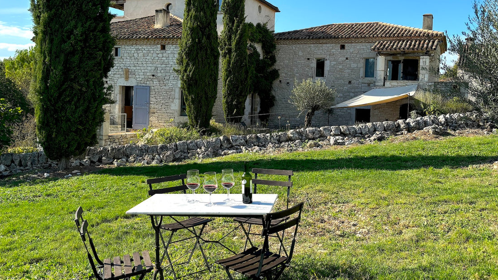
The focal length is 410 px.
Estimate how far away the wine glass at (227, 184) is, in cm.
406.6
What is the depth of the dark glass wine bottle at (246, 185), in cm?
384.8
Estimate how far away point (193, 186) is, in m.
4.129
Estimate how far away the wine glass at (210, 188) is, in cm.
402.3
